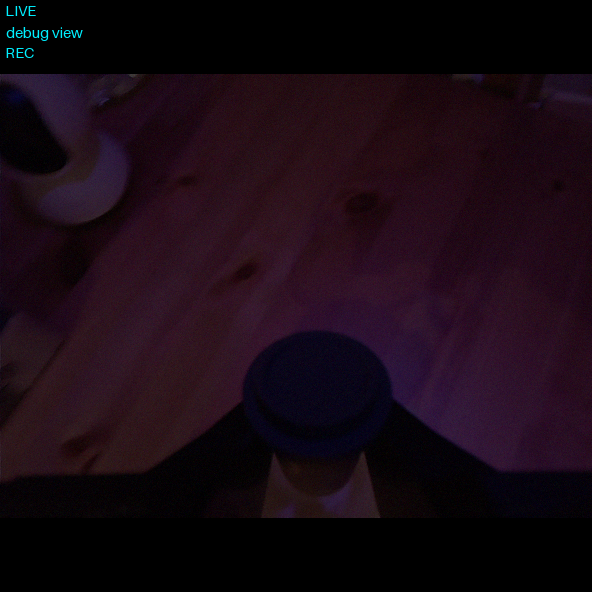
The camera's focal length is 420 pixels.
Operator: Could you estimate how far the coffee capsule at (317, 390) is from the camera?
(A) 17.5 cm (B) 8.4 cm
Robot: (B)
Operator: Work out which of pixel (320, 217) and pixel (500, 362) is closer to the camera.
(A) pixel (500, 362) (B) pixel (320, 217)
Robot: (A)
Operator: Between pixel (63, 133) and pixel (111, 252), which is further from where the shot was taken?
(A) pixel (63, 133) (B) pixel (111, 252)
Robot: (B)
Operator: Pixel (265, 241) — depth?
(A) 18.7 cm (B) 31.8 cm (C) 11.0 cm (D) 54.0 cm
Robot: (B)
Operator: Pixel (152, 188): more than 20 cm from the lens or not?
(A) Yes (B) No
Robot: (A)
